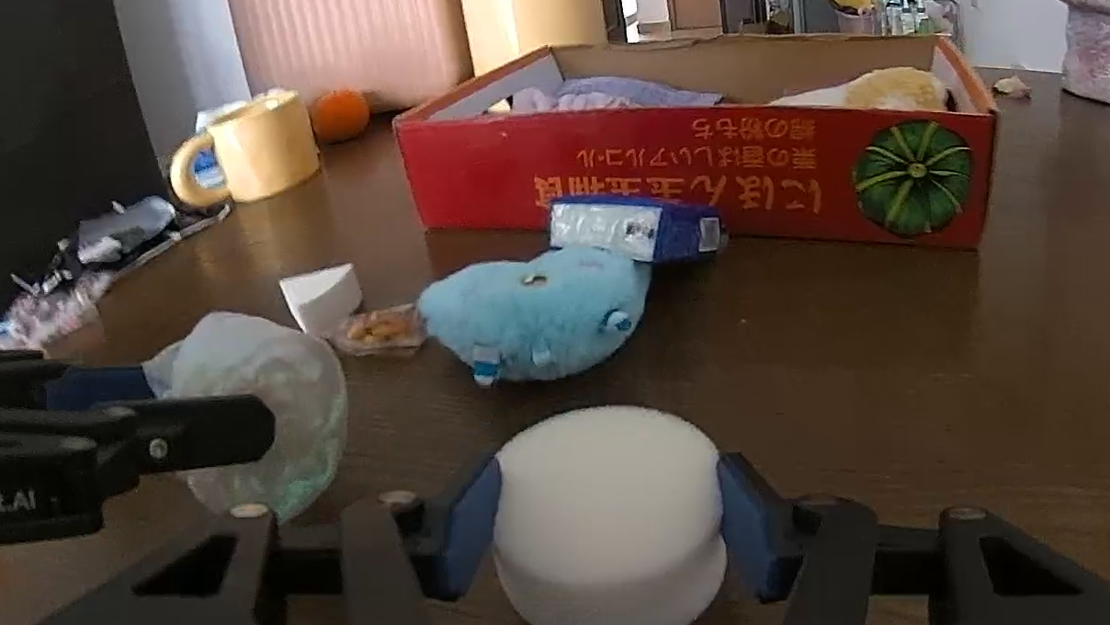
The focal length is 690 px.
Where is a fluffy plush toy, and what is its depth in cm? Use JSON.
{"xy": [558, 313], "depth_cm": 24.0}
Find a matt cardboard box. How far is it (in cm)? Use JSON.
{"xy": [782, 173], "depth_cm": 32.1}
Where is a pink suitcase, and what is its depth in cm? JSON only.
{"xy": [358, 6], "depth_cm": 67.0}
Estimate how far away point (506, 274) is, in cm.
26.3
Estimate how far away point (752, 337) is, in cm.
27.2
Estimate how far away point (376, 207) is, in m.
0.478
